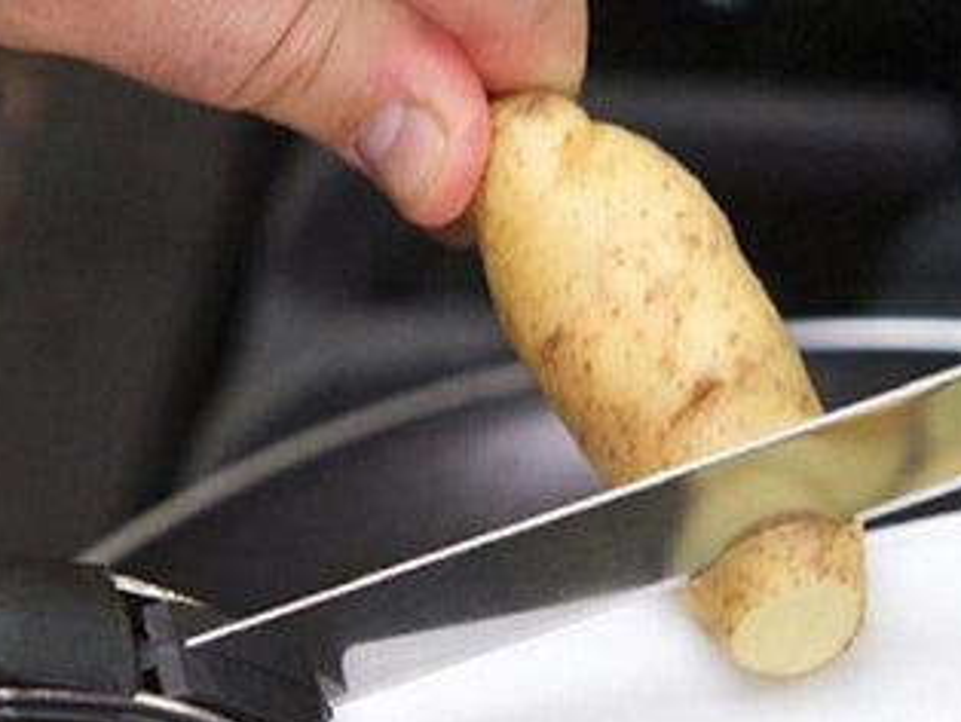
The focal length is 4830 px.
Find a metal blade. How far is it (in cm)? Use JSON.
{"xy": [693, 518], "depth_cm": 60.7}
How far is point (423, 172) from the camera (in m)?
0.649
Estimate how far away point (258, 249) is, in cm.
86.1
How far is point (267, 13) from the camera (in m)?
0.653
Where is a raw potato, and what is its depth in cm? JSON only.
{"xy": [662, 359], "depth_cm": 62.3}
